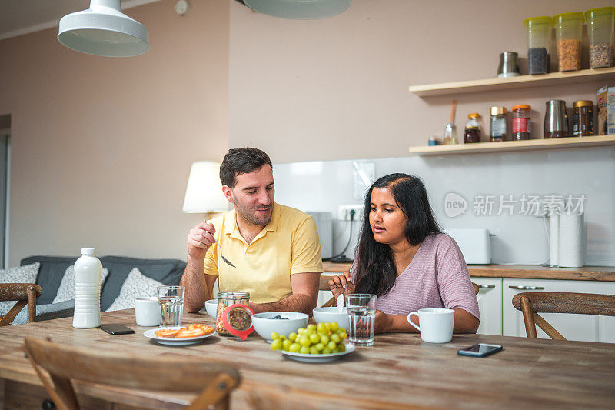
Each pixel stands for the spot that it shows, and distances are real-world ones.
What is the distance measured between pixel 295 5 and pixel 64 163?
3.88 metres

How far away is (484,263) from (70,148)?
3.76 metres

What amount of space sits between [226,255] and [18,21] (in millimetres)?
4197

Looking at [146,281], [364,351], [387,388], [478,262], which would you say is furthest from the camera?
[146,281]

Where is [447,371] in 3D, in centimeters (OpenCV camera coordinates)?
(27, 33, 107)

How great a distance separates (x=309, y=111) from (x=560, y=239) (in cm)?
179

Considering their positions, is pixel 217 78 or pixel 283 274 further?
pixel 217 78

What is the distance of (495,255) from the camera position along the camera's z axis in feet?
10.6

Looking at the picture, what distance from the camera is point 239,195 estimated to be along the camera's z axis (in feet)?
6.89

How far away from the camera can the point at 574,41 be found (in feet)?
9.70

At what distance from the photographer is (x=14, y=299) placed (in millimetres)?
2049

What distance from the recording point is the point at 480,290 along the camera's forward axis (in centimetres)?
278

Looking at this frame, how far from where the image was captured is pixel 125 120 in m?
4.63

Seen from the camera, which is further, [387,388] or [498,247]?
[498,247]

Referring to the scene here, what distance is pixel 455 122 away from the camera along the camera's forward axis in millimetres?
3359

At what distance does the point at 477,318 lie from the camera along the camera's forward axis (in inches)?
60.3

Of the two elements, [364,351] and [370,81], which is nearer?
[364,351]

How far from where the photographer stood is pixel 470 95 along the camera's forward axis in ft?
10.9

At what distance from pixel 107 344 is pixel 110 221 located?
3522 millimetres

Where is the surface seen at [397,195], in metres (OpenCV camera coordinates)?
(0.30, -0.03, 1.83)

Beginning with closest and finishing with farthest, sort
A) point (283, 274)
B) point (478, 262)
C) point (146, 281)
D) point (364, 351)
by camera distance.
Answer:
1. point (364, 351)
2. point (283, 274)
3. point (478, 262)
4. point (146, 281)

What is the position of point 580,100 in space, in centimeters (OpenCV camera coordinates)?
(152, -58, 304)

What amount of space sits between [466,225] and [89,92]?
3.46 meters
